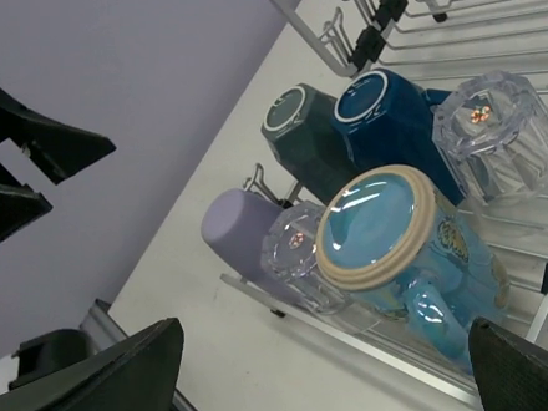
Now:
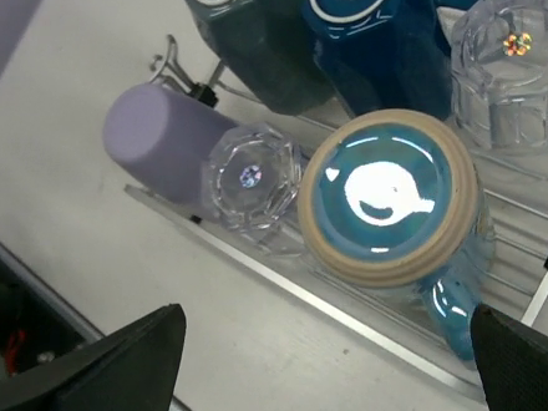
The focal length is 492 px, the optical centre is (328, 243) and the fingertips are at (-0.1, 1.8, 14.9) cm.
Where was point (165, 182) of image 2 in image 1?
[240, 257]
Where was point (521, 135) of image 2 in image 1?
[501, 183]
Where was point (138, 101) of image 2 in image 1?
[226, 199]
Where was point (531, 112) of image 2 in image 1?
[499, 160]
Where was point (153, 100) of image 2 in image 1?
[235, 197]
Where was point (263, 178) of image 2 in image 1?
[304, 241]
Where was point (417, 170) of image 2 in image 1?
[392, 199]
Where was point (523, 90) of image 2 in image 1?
[484, 141]
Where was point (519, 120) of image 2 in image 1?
[493, 168]
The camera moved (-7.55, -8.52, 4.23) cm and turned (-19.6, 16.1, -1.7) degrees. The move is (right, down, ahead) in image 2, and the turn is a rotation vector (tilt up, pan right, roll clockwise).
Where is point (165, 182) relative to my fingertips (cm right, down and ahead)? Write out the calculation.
In image 1: (240, 257)
Lens distortion: small
With the camera's turn undone = (240, 257) rotated by (19.6, -16.1, 1.7) degrees = (77, 69)
Disparity in y = 69 − 182 = -113 px
Pixels from centre = 69 − 243 = -174 px
Depth = (focal length × move down − pixels from centre × move ahead) ÷ disparity = (492 × (-8.52) − (-174) × 4.23) ÷ (-113) = (-4191.84 − (-736.02)) ÷ (-113) = -3455.82 ÷ (-113) = 30.6 cm
Right of the camera = (x − centre x) × depth ÷ focal length = (165 − 328) × 30.6 ÷ 492 = -10.1 cm
Down from the camera = (y − centre y) × depth ÷ focal length = (182 − 243) × 30.6 ÷ 492 = -3.8 cm
Offset = (right, down, depth) − fingertips = (-10.1, -3.8, 30.6) − (-0.1, 1.8, 14.9) = (-10.0, -5.6, 15.7) cm
Between the fingers? no
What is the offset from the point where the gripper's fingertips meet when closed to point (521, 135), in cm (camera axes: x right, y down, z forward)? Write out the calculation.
In image 1: (501, 183)
Lens distortion: small
With the camera's turn undone = (501, 183) rotated by (19.6, -16.1, 1.7) degrees = (369, 9)
Disparity in x = 369 − 521 = -152 px
Pixels from centre = 369 − 328 = 41 px
Depth = (focal length × move right − pixels from centre × move ahead) ÷ disparity = (492 × (-7.55) − 41 × 4.23) ÷ (-152) = (-3714.6 − 173.43) ÷ (-152) = -3888.03 ÷ (-152) = 25.6 cm
Right of the camera = (x − centre x) × depth ÷ focal length = (521 − 328) × 25.6 ÷ 492 = 10.0 cm
Down from the camera = (y − centre y) × depth ÷ focal length = (135 − 243) × 25.6 ÷ 492 = -5.6 cm
Offset = (right, down, depth) − fingertips = (10.0, -5.6, 25.6) − (-0.1, 1.8, 14.9) = (10.1, -7.4, 10.7) cm
Between the fingers? no
